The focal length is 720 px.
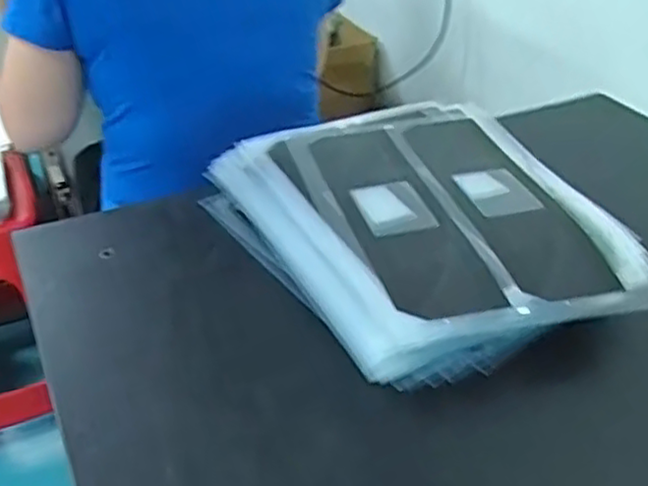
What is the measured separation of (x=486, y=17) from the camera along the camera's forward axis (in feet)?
5.063

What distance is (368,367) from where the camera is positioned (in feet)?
1.618

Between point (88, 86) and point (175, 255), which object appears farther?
point (88, 86)

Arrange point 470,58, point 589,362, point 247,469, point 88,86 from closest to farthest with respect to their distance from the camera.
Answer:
point 247,469 → point 589,362 → point 88,86 → point 470,58

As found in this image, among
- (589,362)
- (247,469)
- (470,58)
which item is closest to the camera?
(247,469)

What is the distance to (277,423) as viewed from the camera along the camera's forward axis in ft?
1.532

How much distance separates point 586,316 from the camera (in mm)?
504

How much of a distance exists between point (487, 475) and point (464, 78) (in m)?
1.331

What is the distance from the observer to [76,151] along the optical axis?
124.1 centimetres

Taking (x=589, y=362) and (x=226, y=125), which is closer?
(x=589, y=362)

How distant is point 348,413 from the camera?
47.5 cm

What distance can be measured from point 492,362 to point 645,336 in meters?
0.109

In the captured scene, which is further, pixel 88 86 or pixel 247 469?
pixel 88 86

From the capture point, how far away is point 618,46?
4.813ft

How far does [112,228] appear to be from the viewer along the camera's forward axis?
62.4 centimetres

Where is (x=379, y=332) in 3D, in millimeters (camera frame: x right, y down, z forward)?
(37, 60, 485)

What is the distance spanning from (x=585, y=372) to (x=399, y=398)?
0.421 ft

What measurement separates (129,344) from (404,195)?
0.794 feet

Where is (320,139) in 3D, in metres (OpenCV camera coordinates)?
(-0.004, -0.092, 0.646)

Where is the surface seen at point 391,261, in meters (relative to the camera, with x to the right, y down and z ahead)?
(0.048, 0.013, 0.517)

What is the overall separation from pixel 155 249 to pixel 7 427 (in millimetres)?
922

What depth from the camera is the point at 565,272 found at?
1.697 feet

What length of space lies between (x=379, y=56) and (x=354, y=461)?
174.9 centimetres
